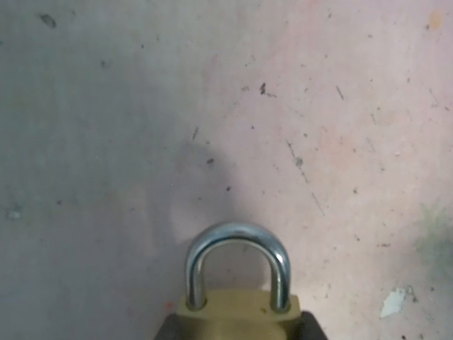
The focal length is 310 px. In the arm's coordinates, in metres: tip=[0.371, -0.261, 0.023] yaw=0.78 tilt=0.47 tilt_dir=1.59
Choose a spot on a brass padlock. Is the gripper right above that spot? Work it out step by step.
Brass padlock: pixel (241, 324)
Spot straight below the gripper: (233, 328)
Error right in the image ~ -0.001 m
Error up in the image ~ 0.006 m
Image right, in the arm's axes = (cos(yaw), sin(yaw)) = (cos(0.78), sin(0.78)) = (0.711, 0.703)
Image up, in the arm's axes = (-sin(yaw), cos(yaw)) = (-0.703, 0.711)
Move = error right * image right + error up * image up = -0.001 * (0.711, 0.703) + 0.006 * (-0.703, 0.711) = (-0.005, 0.004) m
Goal = tip + move = (0.371, -0.261) + (-0.005, 0.004) = (0.366, -0.257) m
Length of the move = sqrt((-0.005)**2 + 0.004**2) = 0.006 m
Lined up (within 0.02 m)? 0.006 < 0.02, so yes
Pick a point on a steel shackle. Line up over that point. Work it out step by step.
Steel shackle: pixel (265, 241)
Spot straight below the gripper: (233, 328)
Error right in the image ~ 0.006 m
Error up in the image ~ 0.028 m
Image right, in the arm's axes = (cos(yaw), sin(yaw)) = (cos(0.78), sin(0.78)) = (0.711, 0.703)
Image up, in the arm's axes = (-sin(yaw), cos(yaw)) = (-0.703, 0.711)
Move = error right * image right + error up * image up = 0.006 * (0.711, 0.703) + 0.028 * (-0.703, 0.711) = (-0.015, 0.024) m
Goal = tip + move = (0.371, -0.261) + (-0.015, 0.024) = (0.356, -0.237) m
Length of the move = sqrt((-0.015)**2 + 0.024**2) = 0.028 m
Lined up already (within 0.02 m)? 0.028 >= 0.02, so no
